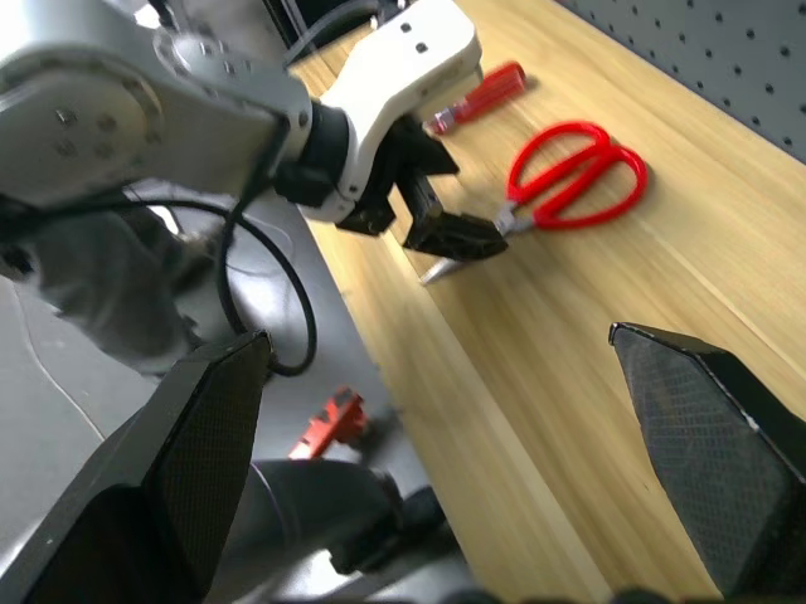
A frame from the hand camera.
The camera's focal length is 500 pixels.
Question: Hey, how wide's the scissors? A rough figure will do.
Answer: 0.09 metres

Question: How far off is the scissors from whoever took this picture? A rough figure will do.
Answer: 0.33 metres

